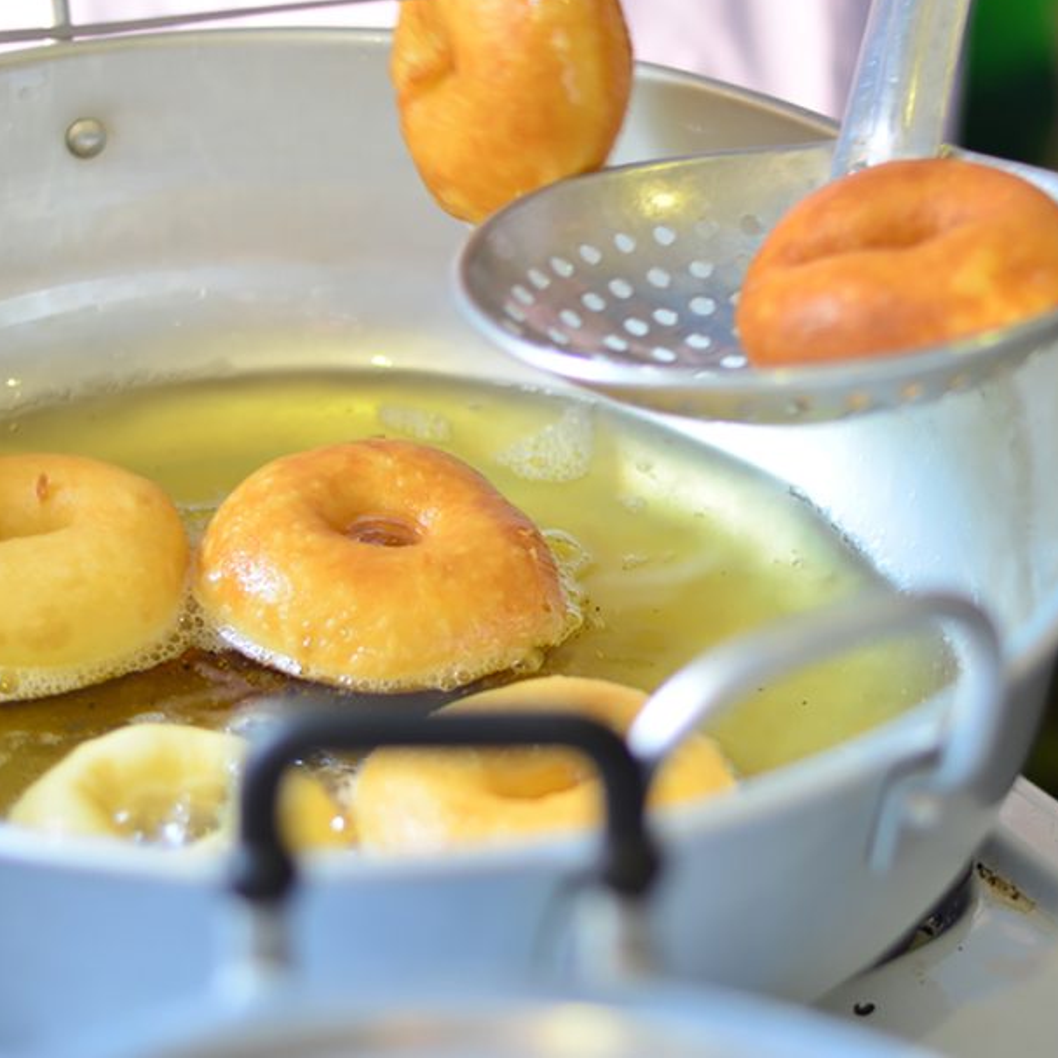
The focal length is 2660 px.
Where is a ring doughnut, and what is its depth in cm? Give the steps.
Location: (380, 569)
Edges: (199, 548), (565, 596)
Apparent span = √((565 - 199)² + (596 - 548)²) = 369 px
Physical span ≈ 9.7 cm
Depth = focal length × physical span / apparent span = 2660 × 9.7 / 369 = 69.9 cm
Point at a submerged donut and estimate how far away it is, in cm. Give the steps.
Location: (513, 778)
Edges: (352, 809), (708, 739)
Apparent span = √((708 - 352)² + (809 - 739)²) = 363 px
Physical span ≈ 8.1 cm
Depth = focal length × physical span / apparent span = 2660 × 8.1 / 363 = 59.4 cm
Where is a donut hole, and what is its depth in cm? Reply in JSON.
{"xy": [0, 525], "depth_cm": 73.6}
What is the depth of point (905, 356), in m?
0.56
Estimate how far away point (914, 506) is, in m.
0.75
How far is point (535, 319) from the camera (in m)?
0.63
